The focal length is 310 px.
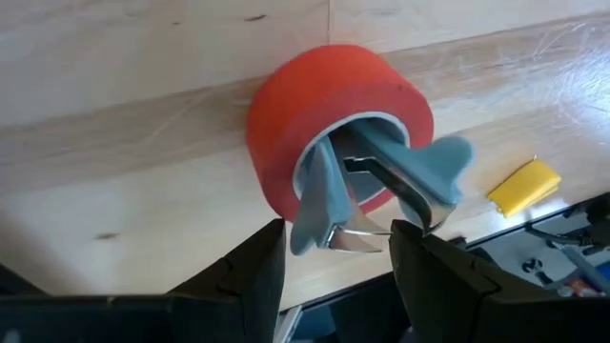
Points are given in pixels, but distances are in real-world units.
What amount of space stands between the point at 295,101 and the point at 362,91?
0.017 m

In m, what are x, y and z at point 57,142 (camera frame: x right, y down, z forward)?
(-0.069, -0.009, 0.084)

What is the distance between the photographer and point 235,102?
0.311ft

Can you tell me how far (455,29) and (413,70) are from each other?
0.018 m

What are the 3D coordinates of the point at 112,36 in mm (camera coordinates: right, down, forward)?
(-45, -32, 71)

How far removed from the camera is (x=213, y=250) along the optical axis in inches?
5.67

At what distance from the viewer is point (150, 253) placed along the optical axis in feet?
0.427

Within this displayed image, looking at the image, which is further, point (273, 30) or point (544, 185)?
point (544, 185)

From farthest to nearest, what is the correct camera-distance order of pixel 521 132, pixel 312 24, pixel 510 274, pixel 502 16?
pixel 521 132, pixel 502 16, pixel 312 24, pixel 510 274

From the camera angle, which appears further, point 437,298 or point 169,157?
point 169,157

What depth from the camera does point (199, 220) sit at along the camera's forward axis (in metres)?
0.127

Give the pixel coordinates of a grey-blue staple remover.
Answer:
(397, 187)

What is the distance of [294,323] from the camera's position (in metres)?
0.217

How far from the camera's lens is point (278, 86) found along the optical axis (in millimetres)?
87

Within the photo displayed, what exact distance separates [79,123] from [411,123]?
0.092 meters

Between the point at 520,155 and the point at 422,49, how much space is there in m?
0.124

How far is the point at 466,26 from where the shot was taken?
10.5cm

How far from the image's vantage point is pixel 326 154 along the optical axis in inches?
3.24

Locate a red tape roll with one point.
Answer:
[334, 124]
